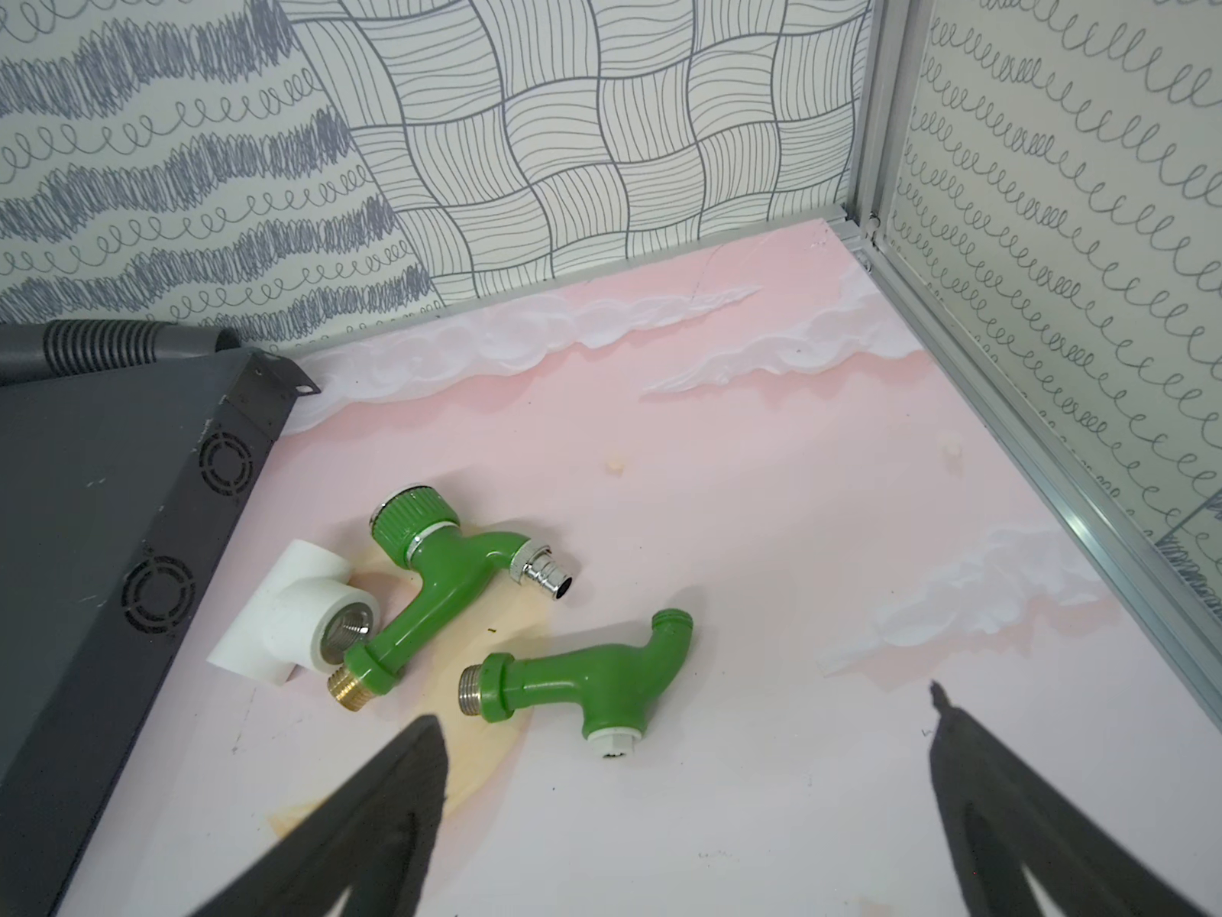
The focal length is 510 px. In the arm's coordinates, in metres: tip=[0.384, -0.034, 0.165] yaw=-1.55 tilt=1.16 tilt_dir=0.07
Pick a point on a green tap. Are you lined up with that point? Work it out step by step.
Green tap: at (592, 675)
Spot straight below the gripper: (723, 836)
Error right in the image ~ -0.055 m
Error up in the image ~ 0.052 m
Image right, in the arm's axes = (cos(yaw), sin(yaw)) = (cos(-1.55), sin(-1.55)) = (0.021, -1.000)
Image up, in the arm's axes = (-sin(yaw), cos(yaw)) = (1.000, 0.021)
Move = error right * image right + error up * image up = -0.055 * (0.021, -1.000) + 0.052 * (1.000, 0.021) = (0.051, 0.056) m
Goal = tip + move = (0.384, -0.034) + (0.051, 0.056) = (0.435, 0.022) m
Distance to move = sqrt(0.051**2 + 0.056**2) = 0.076 m
Lined up (within 0.02 m)? 0.076 >= 0.02, so no
